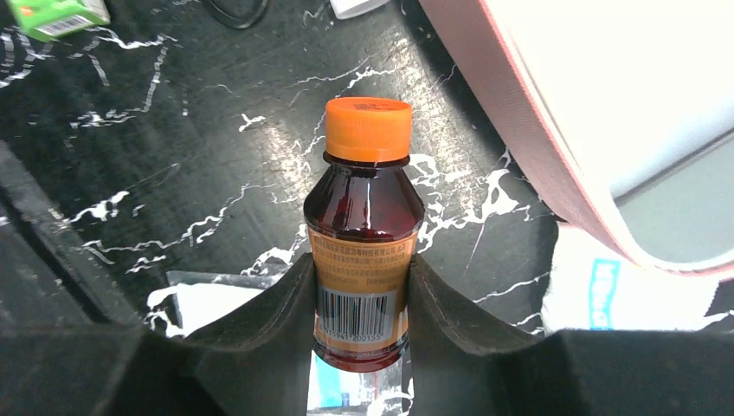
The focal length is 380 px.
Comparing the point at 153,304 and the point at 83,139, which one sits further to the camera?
the point at 153,304

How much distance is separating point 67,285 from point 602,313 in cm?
34.2

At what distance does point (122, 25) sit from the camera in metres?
0.192

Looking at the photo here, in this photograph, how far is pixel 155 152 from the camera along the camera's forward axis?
0.700ft

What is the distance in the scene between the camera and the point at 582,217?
16.4 cm

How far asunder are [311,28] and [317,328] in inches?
5.90

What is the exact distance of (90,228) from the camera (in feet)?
0.743

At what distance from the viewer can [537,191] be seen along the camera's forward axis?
0.693ft

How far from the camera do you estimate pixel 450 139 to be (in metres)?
0.213

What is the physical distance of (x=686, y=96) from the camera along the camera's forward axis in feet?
0.659

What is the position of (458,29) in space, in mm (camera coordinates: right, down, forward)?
(38, -77, 157)

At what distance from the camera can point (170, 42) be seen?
19.6 cm

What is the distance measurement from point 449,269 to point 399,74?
121 mm

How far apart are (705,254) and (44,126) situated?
0.332m

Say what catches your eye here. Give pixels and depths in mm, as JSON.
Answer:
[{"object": "orange-capped bottle", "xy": [365, 217], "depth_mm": 117}]

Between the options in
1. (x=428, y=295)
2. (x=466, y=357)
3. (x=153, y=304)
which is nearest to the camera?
(x=466, y=357)

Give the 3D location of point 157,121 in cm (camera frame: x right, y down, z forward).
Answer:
(-11.7, -5.0, 20.8)
